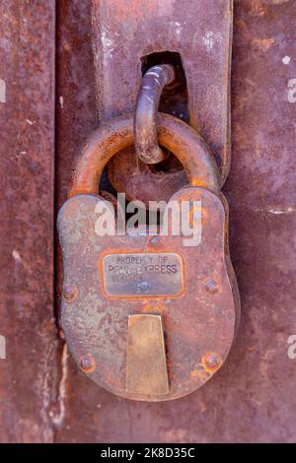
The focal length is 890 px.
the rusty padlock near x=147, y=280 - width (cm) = 8.6
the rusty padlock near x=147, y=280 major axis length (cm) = 14.5
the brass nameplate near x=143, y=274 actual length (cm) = 4.0
